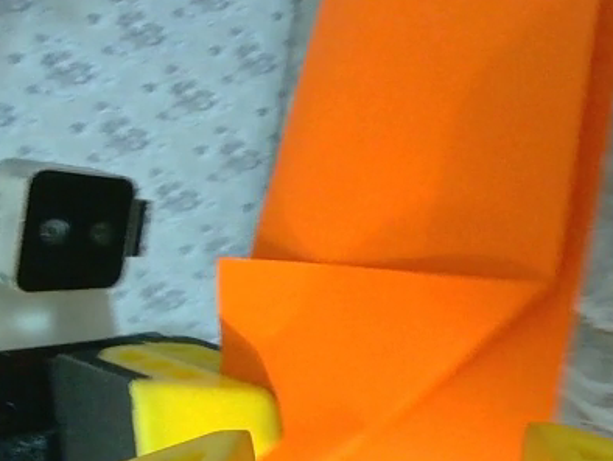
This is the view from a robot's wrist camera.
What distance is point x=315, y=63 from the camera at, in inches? About 7.4 in.
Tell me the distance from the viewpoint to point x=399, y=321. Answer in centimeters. It's about 14.8 cm away.
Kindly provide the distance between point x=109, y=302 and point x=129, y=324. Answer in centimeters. Straight line: 47.6 cm.
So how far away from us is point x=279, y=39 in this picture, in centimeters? About 72.3 cm from the camera.
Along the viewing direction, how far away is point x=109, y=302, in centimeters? 24.2 cm or so.
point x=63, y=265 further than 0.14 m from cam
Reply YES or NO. YES
